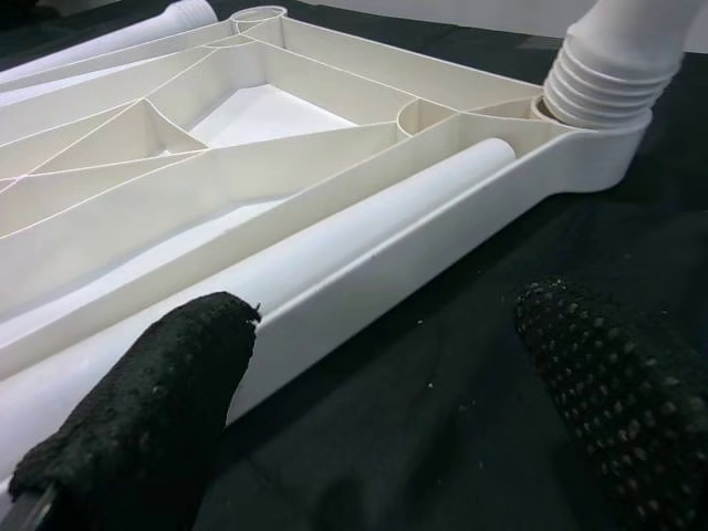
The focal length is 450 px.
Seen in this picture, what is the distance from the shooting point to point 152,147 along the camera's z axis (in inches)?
11.41

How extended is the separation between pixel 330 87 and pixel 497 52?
184 millimetres

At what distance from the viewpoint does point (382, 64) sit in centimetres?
30.4

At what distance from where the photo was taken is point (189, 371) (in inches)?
2.67

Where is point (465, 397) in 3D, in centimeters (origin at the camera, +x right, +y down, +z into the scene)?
(3.8, 4.7, 15.5)

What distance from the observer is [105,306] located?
147mm

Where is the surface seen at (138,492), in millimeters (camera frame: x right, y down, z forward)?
(-27, 29, 55)

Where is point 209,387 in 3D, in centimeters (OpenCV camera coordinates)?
(-2.4, 2.0, 7.3)

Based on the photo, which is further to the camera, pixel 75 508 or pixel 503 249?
pixel 503 249

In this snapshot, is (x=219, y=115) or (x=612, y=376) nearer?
(x=612, y=376)

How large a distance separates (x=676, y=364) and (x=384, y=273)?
10.7cm

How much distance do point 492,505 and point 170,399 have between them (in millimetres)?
107

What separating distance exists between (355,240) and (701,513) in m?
0.118

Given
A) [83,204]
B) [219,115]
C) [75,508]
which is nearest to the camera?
[75,508]

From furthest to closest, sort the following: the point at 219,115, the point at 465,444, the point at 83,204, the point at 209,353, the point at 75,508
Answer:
1. the point at 219,115
2. the point at 83,204
3. the point at 465,444
4. the point at 209,353
5. the point at 75,508

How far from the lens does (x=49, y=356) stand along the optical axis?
13.4cm

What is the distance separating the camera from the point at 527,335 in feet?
0.316

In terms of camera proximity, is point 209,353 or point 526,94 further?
point 526,94

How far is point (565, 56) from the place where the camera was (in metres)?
0.194

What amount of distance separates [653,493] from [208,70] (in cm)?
36.6

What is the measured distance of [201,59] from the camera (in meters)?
0.336

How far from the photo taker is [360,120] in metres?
0.300

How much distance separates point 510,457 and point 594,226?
0.120 m
